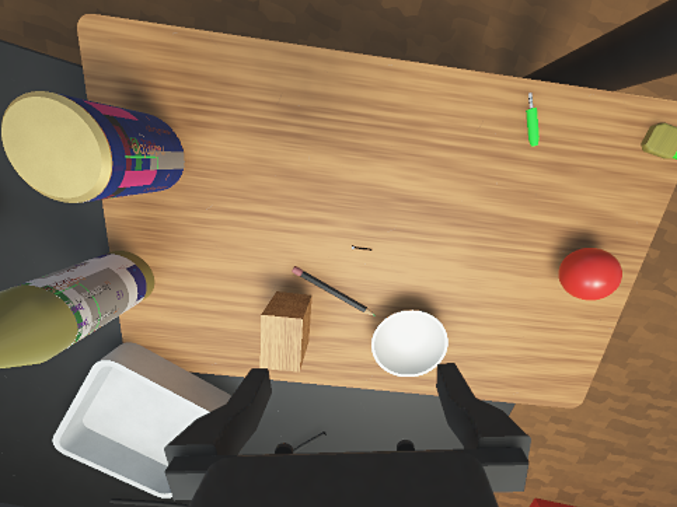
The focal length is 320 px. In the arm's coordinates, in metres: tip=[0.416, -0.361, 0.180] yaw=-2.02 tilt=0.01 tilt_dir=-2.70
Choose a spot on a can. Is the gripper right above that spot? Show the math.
Can: at (89, 147)
Spot straight below the gripper: (359, 244)
Offset right in the image: about -0.184 m
Offset up in the image: about 0.102 m
Image right, in the arm's axes = (cos(yaw), sin(yaw)) = (cos(-2.02), sin(-2.02)) = (-0.434, -0.901)
Image up, in the arm's axes = (-sin(yaw), cos(yaw)) = (0.901, -0.434)
Move = offset right * image right + offset up * image up = -0.184 * (-0.434, -0.901) + 0.102 * (0.901, -0.434) = (0.172, 0.122) m
New position = tip + move = (0.416, -0.361) + (0.172, 0.122) = (0.588, -0.239) m
Distance to move = sqrt(0.172^2 + 0.122^2) = 0.211 m
Lined up (within 0.02 m)? 0.211 >= 0.02, so no
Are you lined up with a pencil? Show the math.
Pencil: at (331, 290)
Spot straight below the gripper: (359, 244)
Offset right in the image: about -0.034 m
Offset up in the image: about -0.051 m
Image right, in the arm's axes = (cos(yaw), sin(yaw)) = (cos(-2.02), sin(-2.02)) = (-0.434, -0.901)
Image up, in the arm's axes = (-sin(yaw), cos(yaw)) = (0.901, -0.434)
Move = offset right * image right + offset up * image up = -0.034 * (-0.434, -0.901) + (-0.051) * (0.901, -0.434) = (-0.031, 0.053) m
New position = tip + move = (0.416, -0.361) + (-0.031, 0.053) = (0.385, -0.308) m
Distance to move = sqrt((-0.031)^2 + 0.053^2) = 0.061 m
Lined up (within 0.02 m)? 0.061 >= 0.02, so no
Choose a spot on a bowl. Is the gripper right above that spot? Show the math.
Bowl: at (409, 343)
Spot straight below the gripper: (359, 244)
Offset right in the image: about 0.058 m
Offset up in the image: about -0.127 m
Image right, in the arm's axes = (cos(yaw), sin(yaw)) = (cos(-2.02), sin(-2.02)) = (-0.434, -0.901)
Image up, in the arm's axes = (-sin(yaw), cos(yaw)) = (0.901, -0.434)
Move = offset right * image right + offset up * image up = 0.058 * (-0.434, -0.901) + (-0.127) * (0.901, -0.434) = (-0.140, 0.003) m
New position = tip + move = (0.416, -0.361) + (-0.140, 0.003) = (0.276, -0.358) m
Distance to move = sqrt((-0.140)^2 + 0.003^2) = 0.140 m
Lined up (within 0.02 m)? 0.140 >= 0.02, so no
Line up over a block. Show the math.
Block: at (285, 331)
Spot straight below the gripper: (359, 244)
Offset right in the image: about -0.077 m
Offset up in the image: about -0.073 m
Image right, in the arm's axes = (cos(yaw), sin(yaw)) = (cos(-2.02), sin(-2.02)) = (-0.434, -0.901)
Image up, in the arm's axes = (-sin(yaw), cos(yaw)) = (0.901, -0.434)
Move = offset right * image right + offset up * image up = -0.077 * (-0.434, -0.901) + (-0.073) * (0.901, -0.434) = (-0.032, 0.101) m
New position = tip + move = (0.416, -0.361) + (-0.032, 0.101) = (0.384, -0.260) m
Distance to move = sqrt((-0.032)^2 + 0.101^2) = 0.106 m
Lined up before moving (within 0.02 m)? 0.106 >= 0.02, so no
